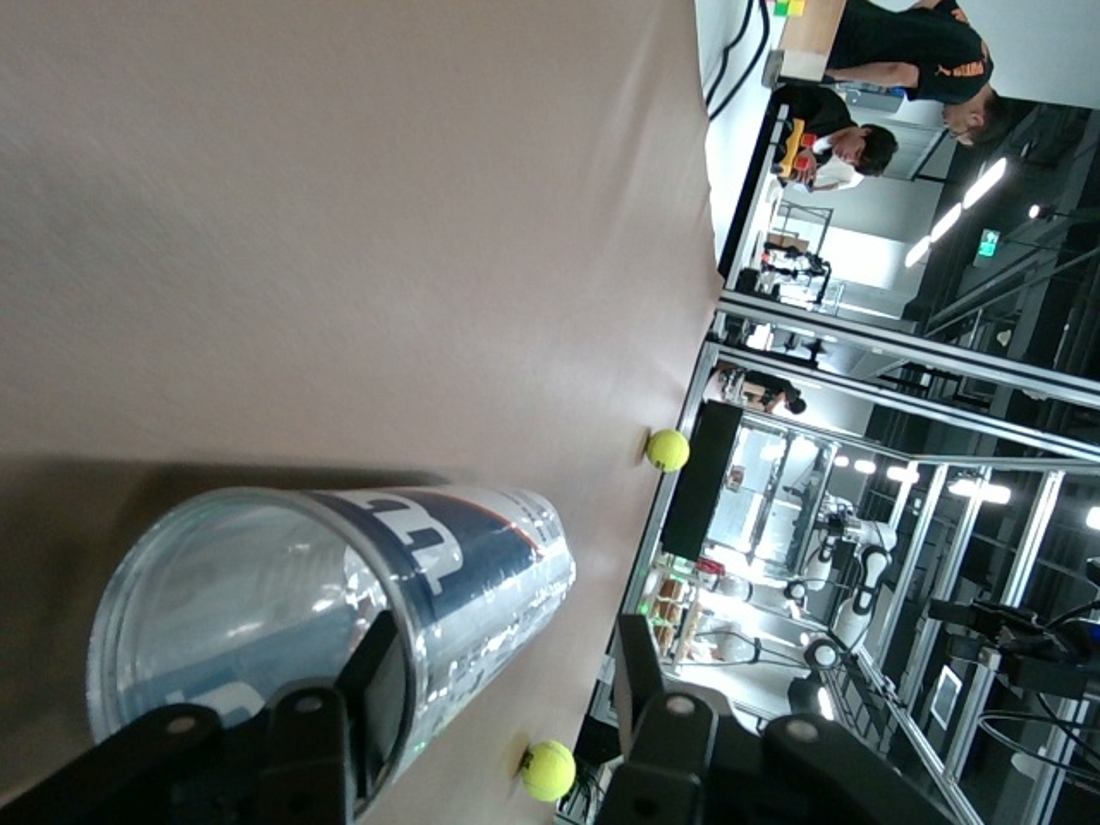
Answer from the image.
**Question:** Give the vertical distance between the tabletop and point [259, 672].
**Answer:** approx. 15 mm

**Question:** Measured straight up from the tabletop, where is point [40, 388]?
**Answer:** approx. 0 mm

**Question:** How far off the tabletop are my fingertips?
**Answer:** approx. 89 mm

